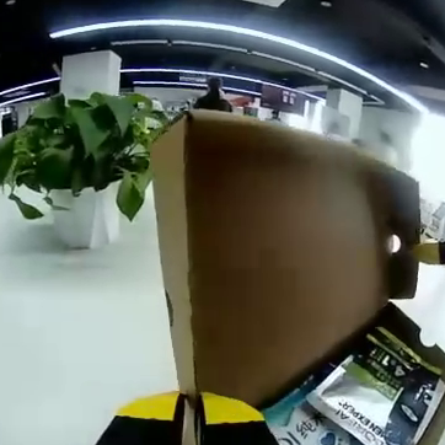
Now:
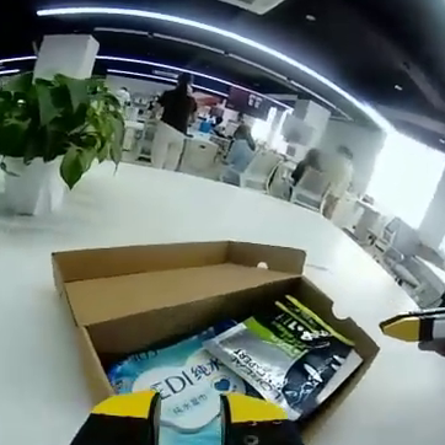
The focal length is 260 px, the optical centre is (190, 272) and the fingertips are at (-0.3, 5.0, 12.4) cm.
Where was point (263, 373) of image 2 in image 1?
[366, 423]
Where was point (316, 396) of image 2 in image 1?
[413, 437]
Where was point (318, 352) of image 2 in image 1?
[411, 387]
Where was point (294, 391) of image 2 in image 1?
[395, 437]
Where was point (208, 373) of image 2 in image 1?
[313, 429]
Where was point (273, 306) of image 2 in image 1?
[366, 341]
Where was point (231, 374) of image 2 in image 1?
[336, 427]
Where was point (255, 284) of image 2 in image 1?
[347, 318]
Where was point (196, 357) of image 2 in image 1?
[299, 412]
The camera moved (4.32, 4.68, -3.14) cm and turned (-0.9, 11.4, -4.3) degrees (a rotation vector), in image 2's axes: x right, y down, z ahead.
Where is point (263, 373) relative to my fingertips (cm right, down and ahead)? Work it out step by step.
Match in image 1: (366, 423)
Lens distortion: too large to triangulate
Depth by eye ≈ 22.1 cm
Right of the camera ≈ 6.7 cm
Down from the camera ≈ 9.4 cm
Offset = (right, down, depth) - fingertips = (6.7, 9.4, 22.1) - (-0.3, 5.0, 12.4) = (7.0, 4.4, 9.7) cm
Would closing now pinch that exact spot? no
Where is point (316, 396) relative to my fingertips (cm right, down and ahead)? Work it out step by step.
Match in image 1: (413, 437)
Lens distortion: too large to triangulate
Depth by eye ≈ 20.2 cm
Right of the camera ≈ 11.7 cm
Down from the camera ≈ 11.6 cm
Offset = (right, down, depth) - fingertips = (11.7, 11.6, 20.2) - (-0.3, 5.0, 12.4) = (12.0, 6.6, 7.8) cm
Would closing now pinch that exact spot? no
